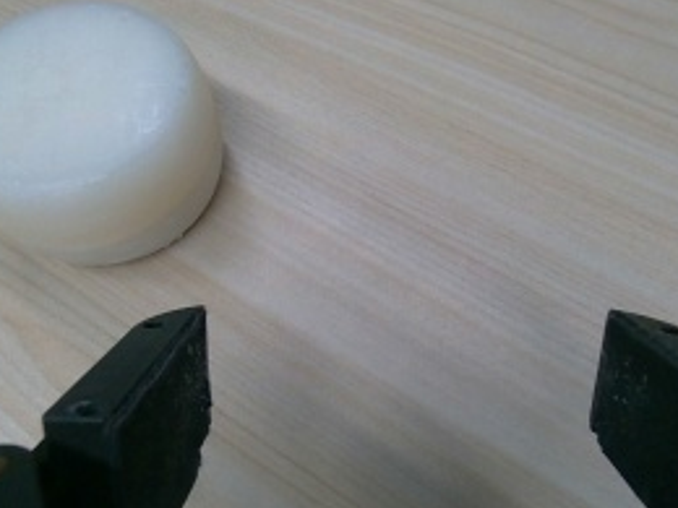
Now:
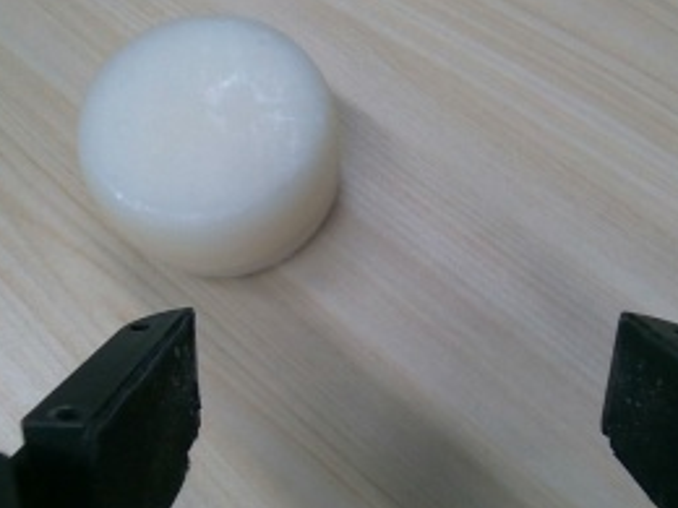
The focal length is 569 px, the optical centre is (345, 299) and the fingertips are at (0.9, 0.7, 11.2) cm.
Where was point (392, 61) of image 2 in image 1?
[271, 46]
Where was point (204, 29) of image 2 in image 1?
[65, 13]
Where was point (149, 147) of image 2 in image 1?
[8, 125]
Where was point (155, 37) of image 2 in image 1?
[13, 24]
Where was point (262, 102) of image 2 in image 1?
[123, 72]
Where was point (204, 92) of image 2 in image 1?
[65, 68]
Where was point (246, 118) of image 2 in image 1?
[108, 89]
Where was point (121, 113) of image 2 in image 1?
out of view
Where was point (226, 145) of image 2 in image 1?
[87, 115]
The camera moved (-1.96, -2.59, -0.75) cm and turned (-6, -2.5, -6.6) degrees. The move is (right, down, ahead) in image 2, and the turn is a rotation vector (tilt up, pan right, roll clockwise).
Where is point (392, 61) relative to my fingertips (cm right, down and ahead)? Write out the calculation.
Match in image 1: (271, 46)
Lens distortion: small
Corrected for the turn = (271, 46) rotated by (6, 2.5, 6.6) degrees = (327, -34)
Disparity in y = -34 - 61 = -95 px
Pixels from centre = -34 - 299 = -333 px
Depth = (focal length · move down - pixels from centre · move ahead) / disparity = (569 · (-2.59) - (-333) · (-0.75)) / (-95) = (-1473.71 - 249.75) / (-95) = -1723.46 / (-95) = 18.1 cm
Right of the camera = (x - centre x) · depth / focal length = (392 - 345) · 18.1 / 569 = 1.5 cm
Down from the camera = (y - centre y) · depth / focal length = (61 - 299) · 18.1 / 569 = -7.6 cm
Offset = (right, down, depth) - fingertips = (1.5, -7.6, 18.1) - (0.9, 0.7, 11.2) = (0.6, -8.3, 6.9) cm
Would closing now pinch that exact spot? no
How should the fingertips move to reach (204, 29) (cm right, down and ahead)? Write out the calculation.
Match in image 1: (65, 13)
Lens distortion: small
Corrected for the turn = (65, 13) rotated by (6, 2.5, 6.6) degrees = (118, -90)
Disparity in y = -90 - 29 = -119 px
Pixels from centre = -90 - 299 = -389 px
Depth = (focal length · move down - pixels from centre · move ahead) / disparity = (569 · (-2.59) - (-389) · (-0.75)) / (-119) = (-1473.71 - 291.75) / (-119) = -1765.46 / (-119) = 14.8 cm
Right of the camera = (x - centre x) · depth / focal length = (204 - 345) · 14.8 / 569 = -3.7 cm
Down from the camera = (y - centre y) · depth / focal length = (29 - 299) · 14.8 / 569 = -7.0 cm
Offset = (right, down, depth) - fingertips = (-3.7, -7.0, 14.8) - (0.9, 0.7, 11.2) = (-4.6, -7.7, 3.6) cm
Would closing now pinch that exact spot? no
